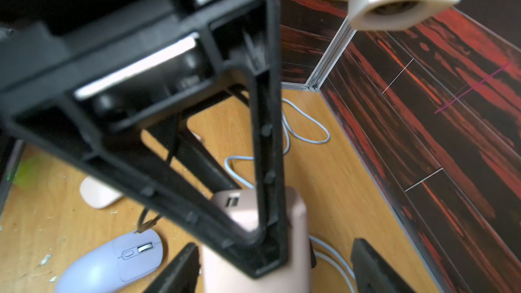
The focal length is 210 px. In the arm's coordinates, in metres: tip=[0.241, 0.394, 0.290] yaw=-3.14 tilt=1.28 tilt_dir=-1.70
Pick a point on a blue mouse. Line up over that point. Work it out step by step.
Blue mouse: at (130, 256)
Going straight down, the gripper lands at: (281, 253)
Offset right in the image ≈ -0.094 m
Offset up in the image ≈ 0.053 m
Image right, in the arm's axes = (cos(yaw), sin(yaw)) = (cos(-3.14), sin(-3.14)) = (-1.000, -0.002)
Image up, in the arm's axes = (-sin(yaw), cos(yaw)) = (0.002, -1.000)
Move = offset right × image right + offset up × image up = -0.094 × (-1.000, -0.002) + 0.053 × (0.002, -1.000) = (0.094, -0.053) m
Target = tip + move = (0.241, 0.394) + (0.094, -0.053) = (0.335, 0.341) m
Distance to move = √(0.094² + (-0.053)²) = 0.108 m
Already lined up (within 0.02 m)? 0.108 ≥ 0.02, so no
